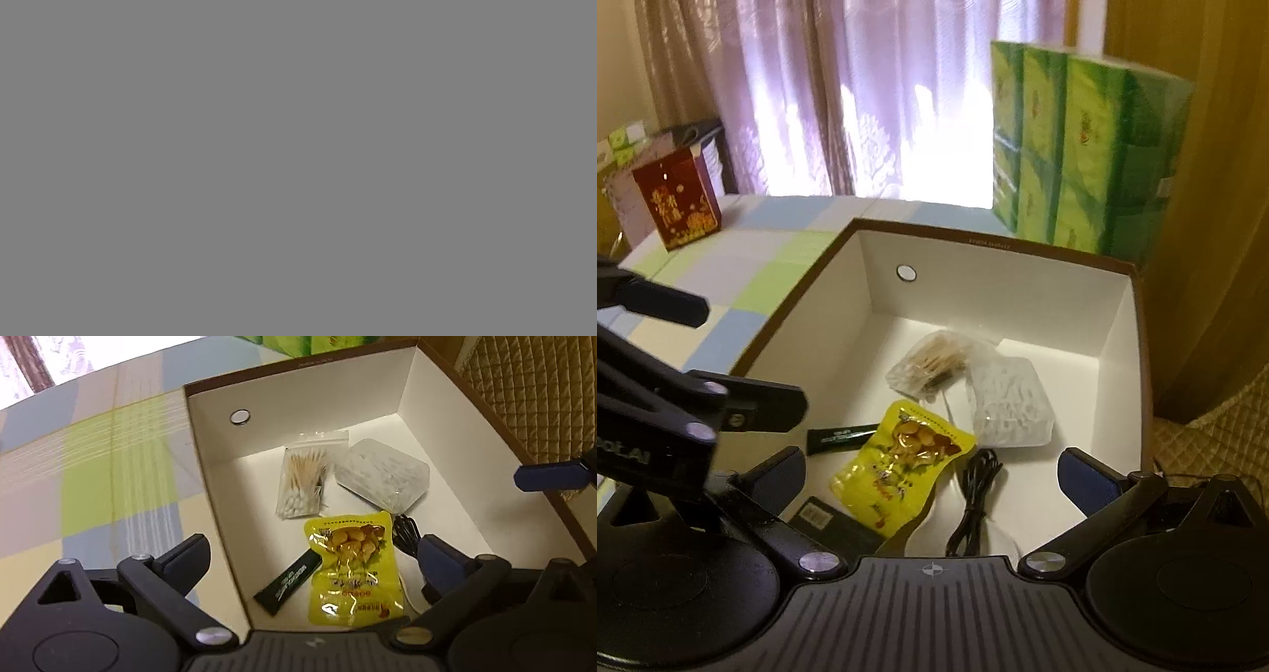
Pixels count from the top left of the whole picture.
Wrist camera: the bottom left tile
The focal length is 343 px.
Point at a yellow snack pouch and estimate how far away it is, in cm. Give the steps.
Location: (352, 569)
Edges: (313, 574), (397, 567)
Size in pixels = sqrt((397 - 313)^2 + (574 - 567)^2) = 84 px
Physical size: about 7.2 cm
Depth = focal length * physical size / size in pixels = 343 * 7.2 / 84 = 29.4 cm
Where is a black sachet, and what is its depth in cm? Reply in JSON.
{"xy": [287, 583], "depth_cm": 27.7}
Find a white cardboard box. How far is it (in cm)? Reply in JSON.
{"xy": [406, 388], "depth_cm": 38.4}
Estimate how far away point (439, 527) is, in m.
0.329
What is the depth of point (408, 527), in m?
0.302
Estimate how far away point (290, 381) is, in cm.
31.1
